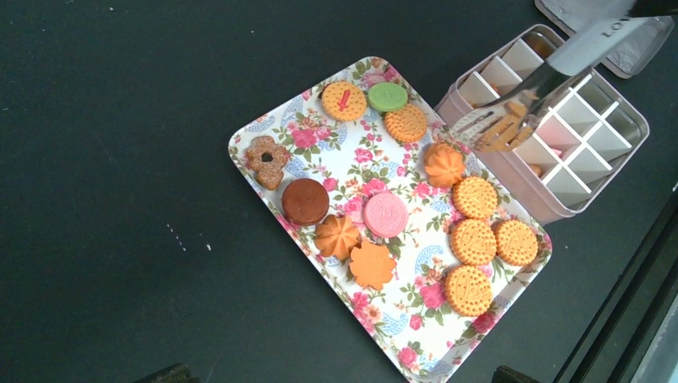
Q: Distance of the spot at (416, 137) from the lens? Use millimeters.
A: 376
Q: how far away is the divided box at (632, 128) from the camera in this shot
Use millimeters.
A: 401
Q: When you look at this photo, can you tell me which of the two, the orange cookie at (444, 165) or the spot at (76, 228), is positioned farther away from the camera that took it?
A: orange cookie at (444, 165)
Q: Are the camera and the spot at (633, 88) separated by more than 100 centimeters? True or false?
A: false
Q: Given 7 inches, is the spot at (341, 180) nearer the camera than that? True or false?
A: false
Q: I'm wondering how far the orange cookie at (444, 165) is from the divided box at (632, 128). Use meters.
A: 0.24
